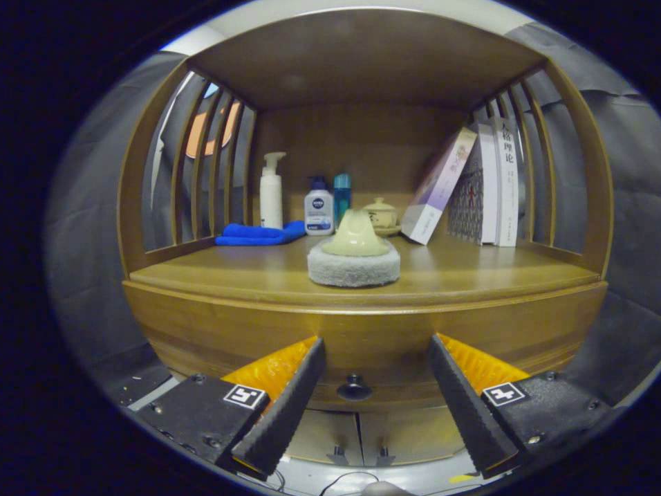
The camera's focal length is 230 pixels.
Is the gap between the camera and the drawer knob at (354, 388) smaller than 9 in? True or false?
true
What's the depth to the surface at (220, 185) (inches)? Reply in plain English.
Looks like 17.0 in.
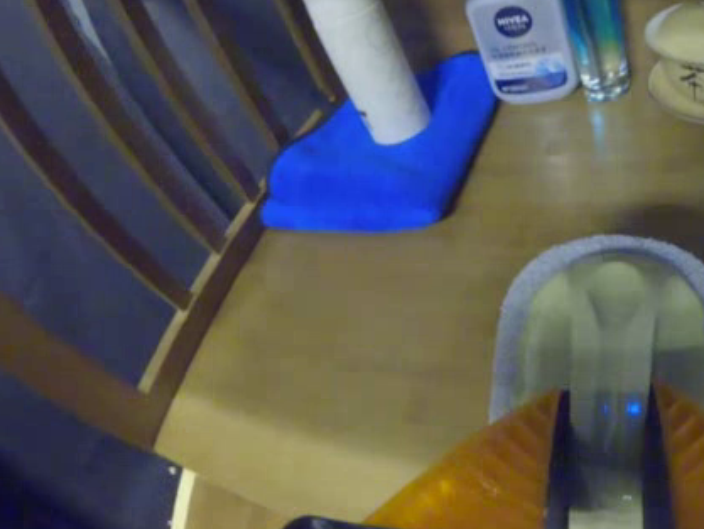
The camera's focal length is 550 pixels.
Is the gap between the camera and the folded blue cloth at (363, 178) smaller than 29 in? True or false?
true
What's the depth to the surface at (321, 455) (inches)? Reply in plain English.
Looks like 10.2 in.
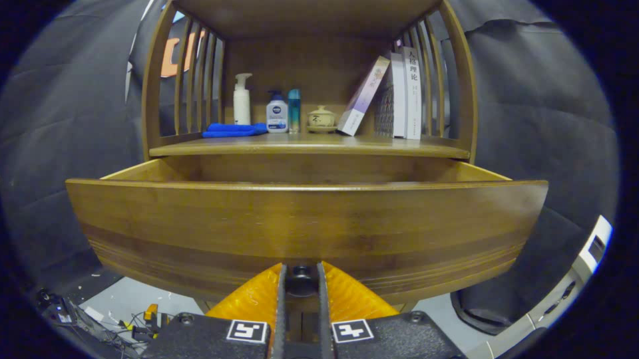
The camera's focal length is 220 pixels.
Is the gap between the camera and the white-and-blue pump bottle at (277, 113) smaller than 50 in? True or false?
true
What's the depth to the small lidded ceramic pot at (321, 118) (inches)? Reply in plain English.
Looks like 21.7 in.
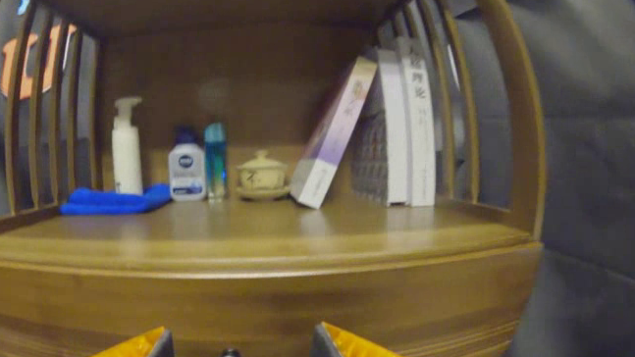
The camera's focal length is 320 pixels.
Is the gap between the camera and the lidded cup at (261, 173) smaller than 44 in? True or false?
true
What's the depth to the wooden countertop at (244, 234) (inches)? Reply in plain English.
Looks like 10.8 in.
